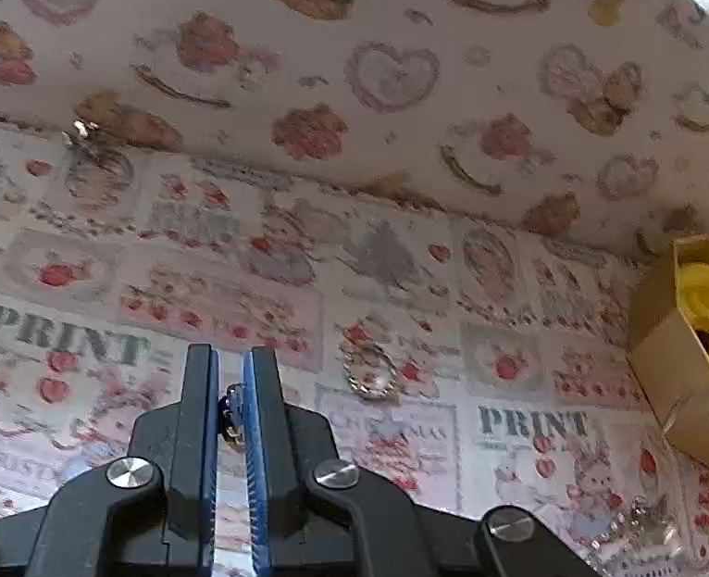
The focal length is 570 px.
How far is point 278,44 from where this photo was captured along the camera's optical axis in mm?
194

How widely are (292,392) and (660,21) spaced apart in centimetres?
20.1

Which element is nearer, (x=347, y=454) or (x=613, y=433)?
(x=347, y=454)

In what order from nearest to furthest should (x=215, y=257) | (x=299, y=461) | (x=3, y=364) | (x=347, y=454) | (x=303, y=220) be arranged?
(x=299, y=461) < (x=3, y=364) < (x=347, y=454) < (x=215, y=257) < (x=303, y=220)

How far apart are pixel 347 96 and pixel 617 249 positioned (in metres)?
0.185

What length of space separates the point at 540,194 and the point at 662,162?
6.8cm

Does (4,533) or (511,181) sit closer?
(4,533)

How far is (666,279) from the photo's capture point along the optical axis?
9.95 inches

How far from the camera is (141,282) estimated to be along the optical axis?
187 mm

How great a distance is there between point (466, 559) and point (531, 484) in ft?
0.442

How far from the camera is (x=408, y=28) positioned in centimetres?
19.2

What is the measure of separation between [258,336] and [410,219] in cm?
9.7

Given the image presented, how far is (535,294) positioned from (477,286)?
1.28 inches

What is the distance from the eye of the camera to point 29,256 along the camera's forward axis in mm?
175

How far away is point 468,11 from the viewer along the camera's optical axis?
0.615 ft

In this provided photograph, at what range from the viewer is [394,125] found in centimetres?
22.9

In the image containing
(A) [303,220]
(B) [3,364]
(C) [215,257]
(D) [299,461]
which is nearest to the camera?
(D) [299,461]

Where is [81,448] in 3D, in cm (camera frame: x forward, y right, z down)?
(14.6, -7.5, 4.8)

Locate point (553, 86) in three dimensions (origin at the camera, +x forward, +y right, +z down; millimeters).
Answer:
(215, 85, -79)

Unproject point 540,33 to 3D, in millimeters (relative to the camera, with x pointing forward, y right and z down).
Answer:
(195, 76, -93)

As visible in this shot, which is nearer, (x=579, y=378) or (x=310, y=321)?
(x=310, y=321)

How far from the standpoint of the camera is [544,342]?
24.2cm

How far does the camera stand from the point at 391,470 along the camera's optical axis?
18.3 centimetres
